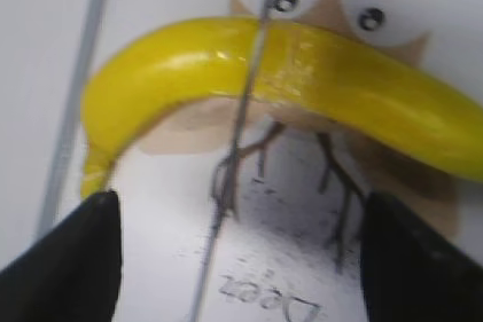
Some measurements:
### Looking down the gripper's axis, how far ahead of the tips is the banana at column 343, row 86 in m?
0.106m

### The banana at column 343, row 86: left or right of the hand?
right

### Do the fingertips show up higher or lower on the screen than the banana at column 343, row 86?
lower

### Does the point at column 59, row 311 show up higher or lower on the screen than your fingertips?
lower

